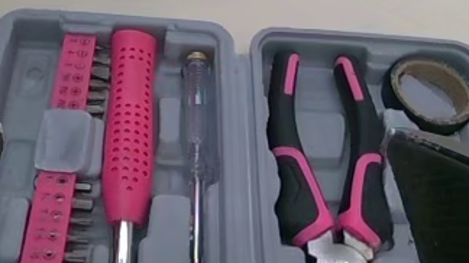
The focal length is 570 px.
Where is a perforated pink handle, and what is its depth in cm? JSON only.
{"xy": [129, 129], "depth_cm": 24.9}
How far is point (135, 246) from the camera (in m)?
0.226
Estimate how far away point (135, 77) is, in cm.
26.6
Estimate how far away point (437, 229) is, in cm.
8.4
